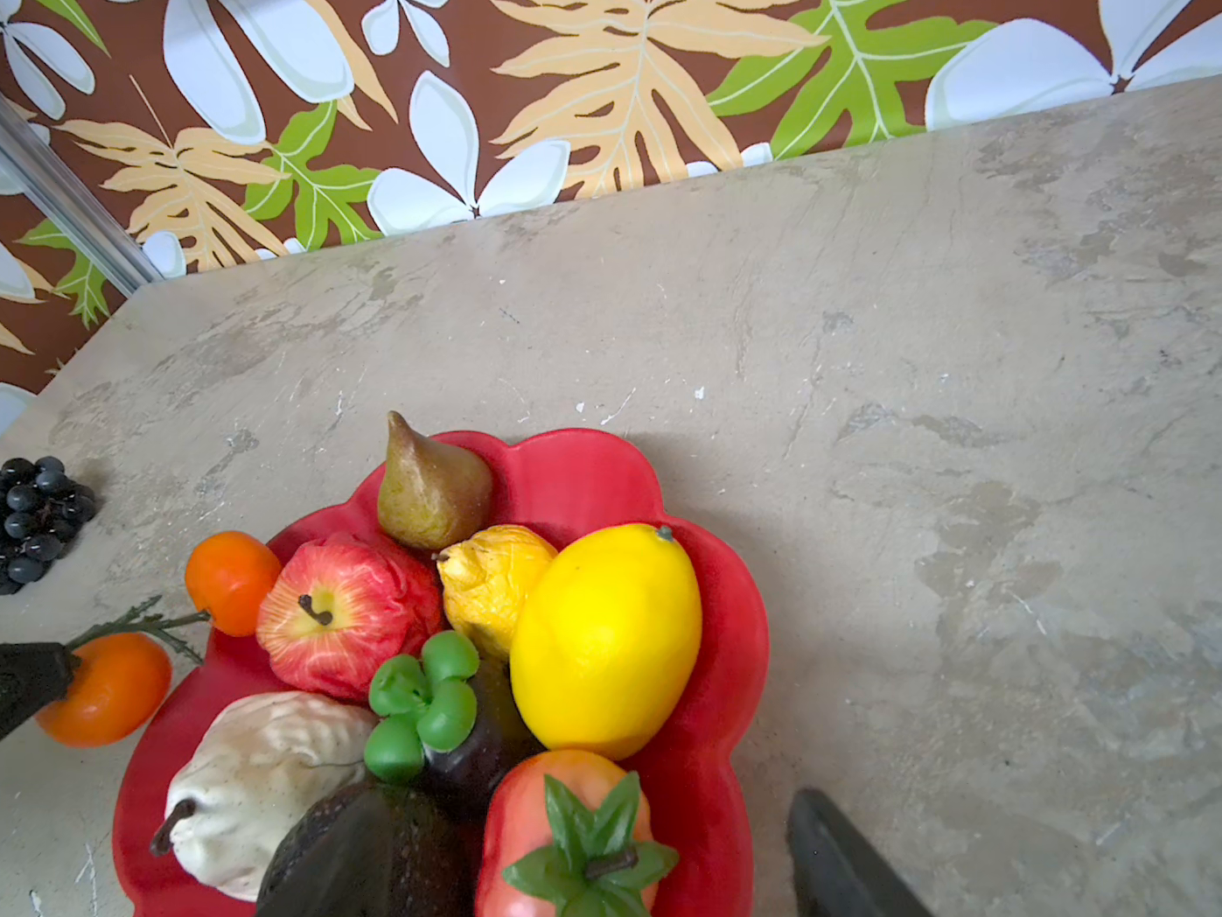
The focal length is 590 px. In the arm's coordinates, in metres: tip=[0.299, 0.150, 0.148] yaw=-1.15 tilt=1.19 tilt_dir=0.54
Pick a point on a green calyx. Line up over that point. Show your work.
Green calyx: pixel (565, 867)
Going straight down, the gripper lands at: (682, 911)
Gap right in the picture ≈ -0.026 m
Gap up in the picture ≈ 0.008 m
Picture right, in the arm's axes = (cos(yaw), sin(yaw)) = (cos(-1.15), sin(-1.15)) = (0.408, -0.913)
Picture up, in the arm's axes = (-sin(yaw), cos(yaw)) = (0.913, 0.408)
Move = gap right × picture right + gap up × picture up = -0.026 × (0.408, -0.913) + 0.008 × (0.913, 0.408) = (-0.003, 0.027) m
Target = tip + move = (0.299, 0.150) + (-0.003, 0.027) = (0.296, 0.177) m
Distance to move = √((-0.003)² + 0.027²) = 0.027 m
Lined up before the move (within 0.02 m)? 0.027 ≥ 0.02, so no
